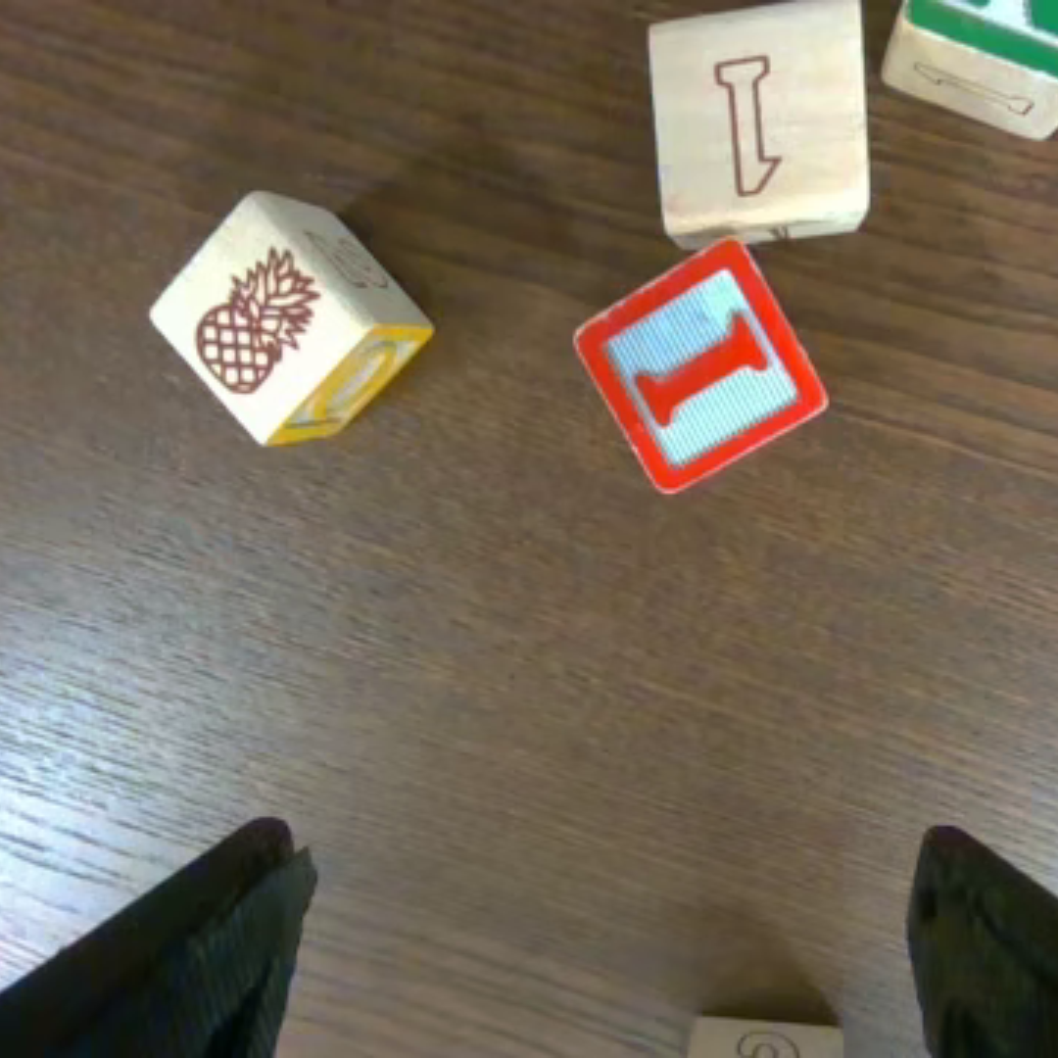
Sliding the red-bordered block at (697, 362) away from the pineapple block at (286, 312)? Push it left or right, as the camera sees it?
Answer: Right
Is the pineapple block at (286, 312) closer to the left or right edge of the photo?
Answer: Left
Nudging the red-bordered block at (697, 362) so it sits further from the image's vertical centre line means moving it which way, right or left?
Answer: Right
